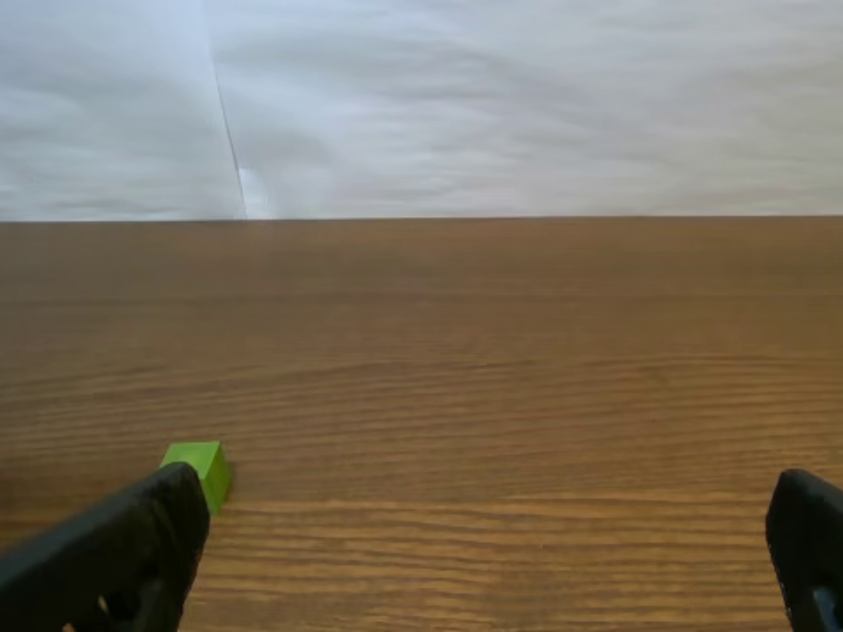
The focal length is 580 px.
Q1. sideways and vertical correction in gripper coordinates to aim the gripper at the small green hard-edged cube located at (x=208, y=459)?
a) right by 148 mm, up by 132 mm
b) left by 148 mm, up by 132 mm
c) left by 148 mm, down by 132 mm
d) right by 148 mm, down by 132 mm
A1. c

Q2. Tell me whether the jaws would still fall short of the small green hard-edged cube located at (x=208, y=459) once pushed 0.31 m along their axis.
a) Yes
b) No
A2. b

